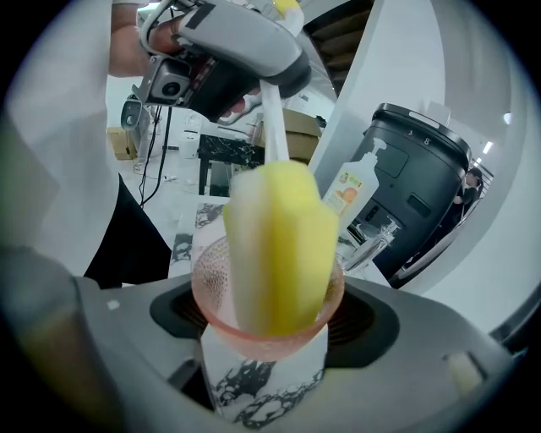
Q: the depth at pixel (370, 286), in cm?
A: 6.4 cm.
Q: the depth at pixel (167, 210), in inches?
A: 46.9 in.
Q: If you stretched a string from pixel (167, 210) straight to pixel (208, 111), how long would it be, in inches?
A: 60.7 in.
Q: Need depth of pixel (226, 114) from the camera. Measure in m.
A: 0.097 m.
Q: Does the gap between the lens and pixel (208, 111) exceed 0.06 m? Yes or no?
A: Yes.
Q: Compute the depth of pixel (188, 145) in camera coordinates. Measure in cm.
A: 220.4 cm.
